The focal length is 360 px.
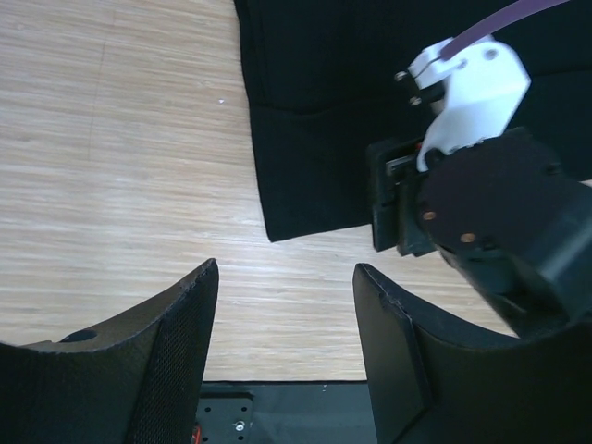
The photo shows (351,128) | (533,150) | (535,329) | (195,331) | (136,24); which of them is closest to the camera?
(195,331)

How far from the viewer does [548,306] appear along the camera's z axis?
0.509 feet

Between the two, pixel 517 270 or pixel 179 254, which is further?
pixel 179 254

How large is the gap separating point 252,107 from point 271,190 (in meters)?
0.080

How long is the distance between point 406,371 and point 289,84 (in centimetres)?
30.3

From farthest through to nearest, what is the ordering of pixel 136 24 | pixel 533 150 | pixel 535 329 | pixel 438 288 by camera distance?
pixel 438 288, pixel 136 24, pixel 535 329, pixel 533 150

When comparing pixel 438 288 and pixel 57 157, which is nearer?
pixel 57 157

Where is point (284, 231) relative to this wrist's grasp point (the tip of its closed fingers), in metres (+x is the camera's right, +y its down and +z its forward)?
(-0.009, -0.010, 0.223)

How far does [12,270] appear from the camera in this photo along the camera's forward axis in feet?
1.102

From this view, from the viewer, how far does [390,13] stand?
1.100 feet

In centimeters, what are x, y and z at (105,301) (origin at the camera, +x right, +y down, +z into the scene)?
(-19.0, 7.7, 35.9)

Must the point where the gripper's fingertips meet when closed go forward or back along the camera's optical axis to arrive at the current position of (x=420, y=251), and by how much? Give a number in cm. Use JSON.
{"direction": "forward", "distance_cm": 14.5}

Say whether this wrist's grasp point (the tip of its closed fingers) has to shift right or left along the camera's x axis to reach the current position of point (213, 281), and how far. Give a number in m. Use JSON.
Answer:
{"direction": "left", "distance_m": 0.028}

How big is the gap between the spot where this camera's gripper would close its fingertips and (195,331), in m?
0.050

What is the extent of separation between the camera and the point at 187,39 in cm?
31.4

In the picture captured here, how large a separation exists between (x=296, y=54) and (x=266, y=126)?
7.0cm

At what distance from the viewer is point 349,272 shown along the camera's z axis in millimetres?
399

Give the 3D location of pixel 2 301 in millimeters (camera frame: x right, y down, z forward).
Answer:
(-280, 73, 341)

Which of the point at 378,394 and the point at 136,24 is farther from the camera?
the point at 136,24

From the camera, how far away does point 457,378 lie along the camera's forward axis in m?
0.059

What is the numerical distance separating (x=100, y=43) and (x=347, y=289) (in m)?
0.331

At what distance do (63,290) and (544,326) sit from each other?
15.22 inches

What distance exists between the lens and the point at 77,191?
0.329 meters

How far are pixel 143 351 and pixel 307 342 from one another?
359 mm

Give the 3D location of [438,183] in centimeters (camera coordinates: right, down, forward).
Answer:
(6.4, -1.8, 16.4)

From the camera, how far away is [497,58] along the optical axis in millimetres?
208

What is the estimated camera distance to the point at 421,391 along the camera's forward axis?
2.96 inches
